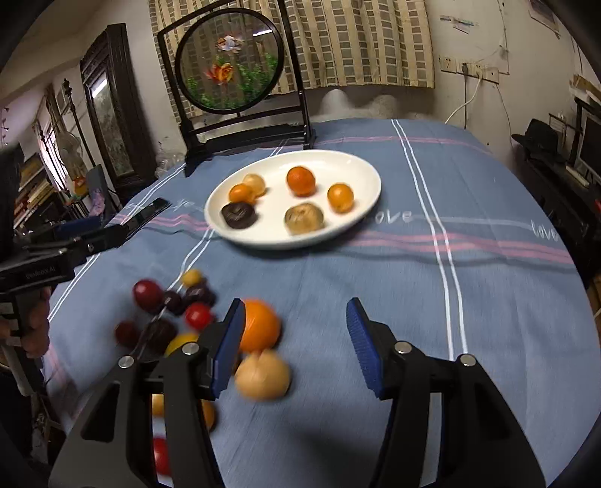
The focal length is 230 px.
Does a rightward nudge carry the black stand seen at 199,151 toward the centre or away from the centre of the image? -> Toward the centre.
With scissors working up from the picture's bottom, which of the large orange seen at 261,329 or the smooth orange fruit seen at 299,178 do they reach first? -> The large orange.
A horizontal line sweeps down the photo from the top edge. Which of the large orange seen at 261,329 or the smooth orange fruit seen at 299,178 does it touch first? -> The smooth orange fruit.
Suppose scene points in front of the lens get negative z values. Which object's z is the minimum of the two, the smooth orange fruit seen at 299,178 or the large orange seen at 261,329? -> The smooth orange fruit.
